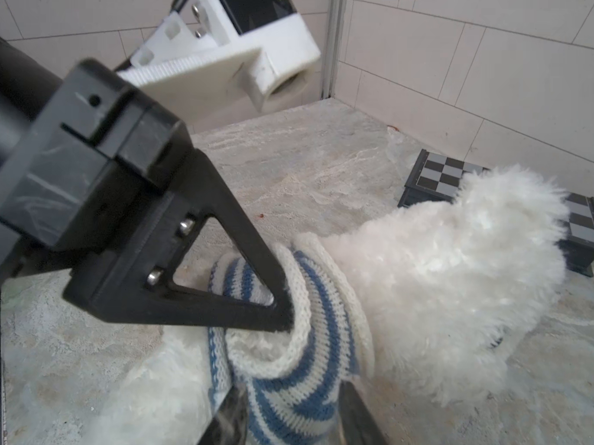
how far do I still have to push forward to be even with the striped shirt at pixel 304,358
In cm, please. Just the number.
2.7

